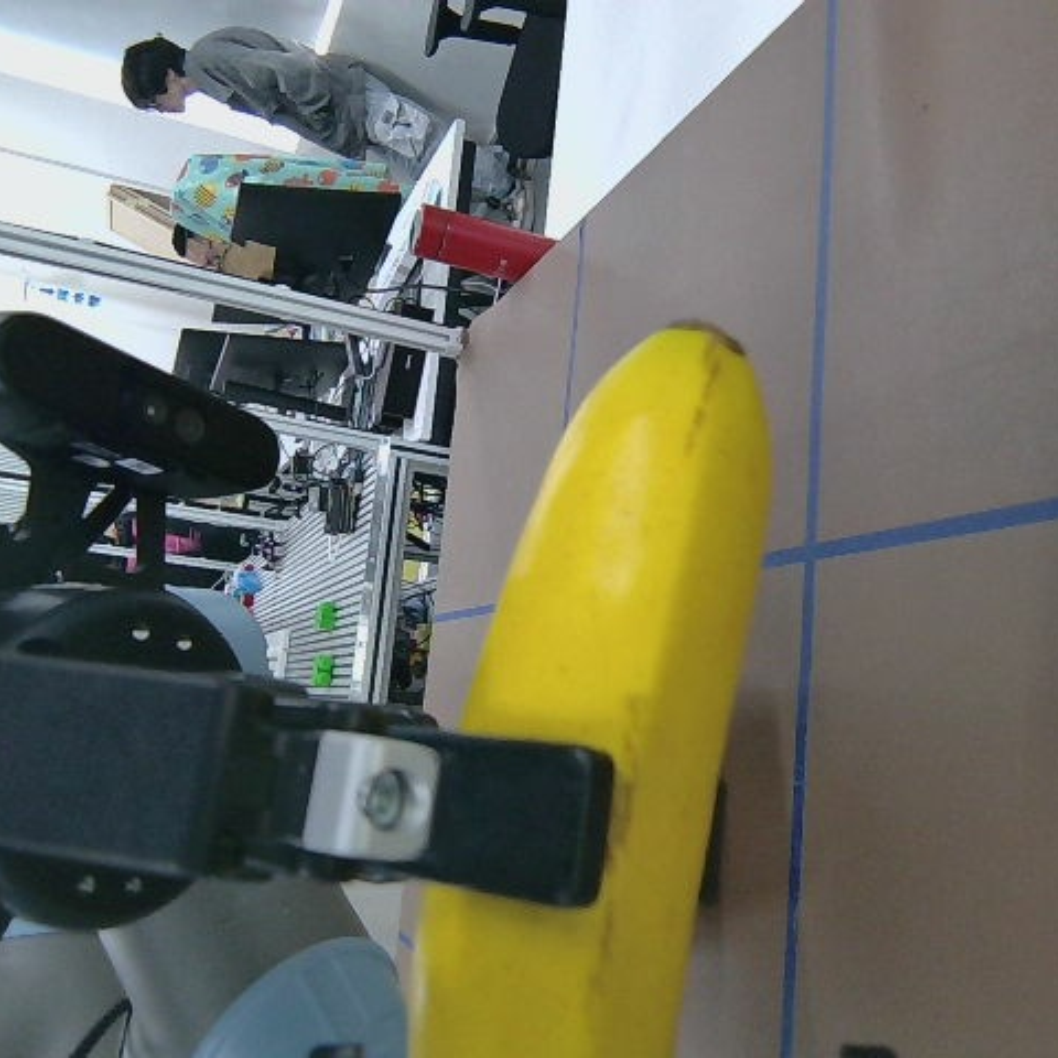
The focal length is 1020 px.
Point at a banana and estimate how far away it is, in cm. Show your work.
Pixel: (611, 651)
Edges: (475, 675), (726, 721)
Apparent span = √((726 − 475)² + (721 − 675)²) = 255 px
Physical span ≈ 3.9 cm
Depth = focal length × physical span ÷ apparent span = 1020 × 3.9 ÷ 255 = 15.6 cm
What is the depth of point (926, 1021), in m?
0.48
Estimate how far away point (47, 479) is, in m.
0.27
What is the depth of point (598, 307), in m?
0.99
